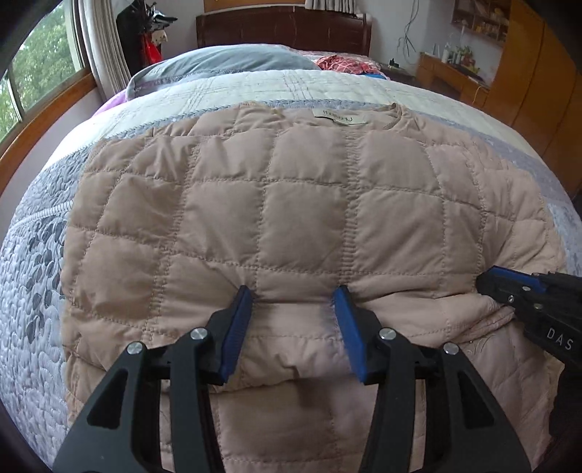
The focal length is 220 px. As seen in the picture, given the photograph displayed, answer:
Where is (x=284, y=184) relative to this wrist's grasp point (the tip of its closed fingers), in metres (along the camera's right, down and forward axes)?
(-0.005, -0.068, 0.001)

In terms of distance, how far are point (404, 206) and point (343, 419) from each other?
0.129 metres

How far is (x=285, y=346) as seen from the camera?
104 mm

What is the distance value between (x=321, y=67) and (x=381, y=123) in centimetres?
130.6

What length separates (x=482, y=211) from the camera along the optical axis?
0.404ft

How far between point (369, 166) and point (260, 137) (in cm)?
8.1

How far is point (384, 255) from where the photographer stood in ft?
0.398

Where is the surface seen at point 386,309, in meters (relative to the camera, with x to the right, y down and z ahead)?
(0.054, 0.040, 0.116)

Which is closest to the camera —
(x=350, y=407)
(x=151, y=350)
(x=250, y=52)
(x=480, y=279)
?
(x=151, y=350)

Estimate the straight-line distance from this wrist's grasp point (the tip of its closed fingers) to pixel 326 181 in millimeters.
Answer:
74

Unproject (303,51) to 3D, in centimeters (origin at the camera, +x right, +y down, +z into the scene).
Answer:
(10.8, -186.4, 162.0)

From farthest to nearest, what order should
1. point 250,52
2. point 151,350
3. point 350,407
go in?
point 250,52 → point 350,407 → point 151,350

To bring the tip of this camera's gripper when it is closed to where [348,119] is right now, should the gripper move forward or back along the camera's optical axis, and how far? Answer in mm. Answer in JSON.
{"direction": "forward", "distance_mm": 95}

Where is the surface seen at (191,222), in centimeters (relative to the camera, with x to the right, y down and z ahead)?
(-6.1, -1.0, 12.4)

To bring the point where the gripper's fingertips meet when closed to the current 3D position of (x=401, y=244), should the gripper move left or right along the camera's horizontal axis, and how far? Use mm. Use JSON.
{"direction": "right", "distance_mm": 65}

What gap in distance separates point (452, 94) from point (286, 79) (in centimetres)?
237.6

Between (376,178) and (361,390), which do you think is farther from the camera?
(376,178)

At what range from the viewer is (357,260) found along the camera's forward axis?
12.2cm

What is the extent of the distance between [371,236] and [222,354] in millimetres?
98

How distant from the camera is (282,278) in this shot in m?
0.119

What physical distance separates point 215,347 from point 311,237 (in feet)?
0.249

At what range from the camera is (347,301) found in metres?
0.104

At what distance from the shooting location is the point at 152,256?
0.369 ft

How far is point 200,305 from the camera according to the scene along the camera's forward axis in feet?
0.358

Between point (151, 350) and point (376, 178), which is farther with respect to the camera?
point (376, 178)

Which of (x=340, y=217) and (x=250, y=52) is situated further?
(x=250, y=52)

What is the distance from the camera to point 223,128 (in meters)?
0.176
